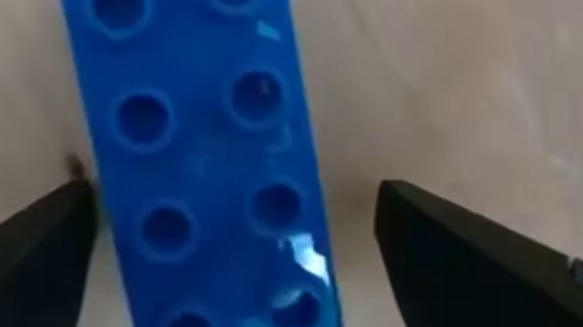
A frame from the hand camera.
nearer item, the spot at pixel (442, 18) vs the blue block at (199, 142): blue block at (199, 142)
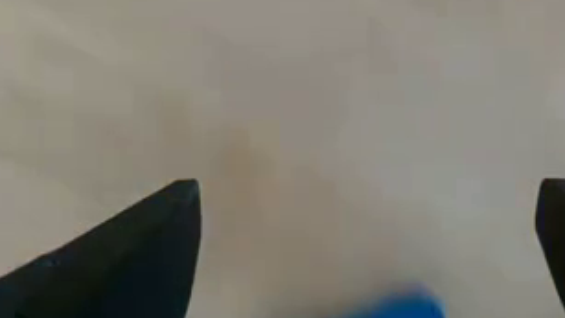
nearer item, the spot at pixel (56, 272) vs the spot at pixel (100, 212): spot at pixel (56, 272)
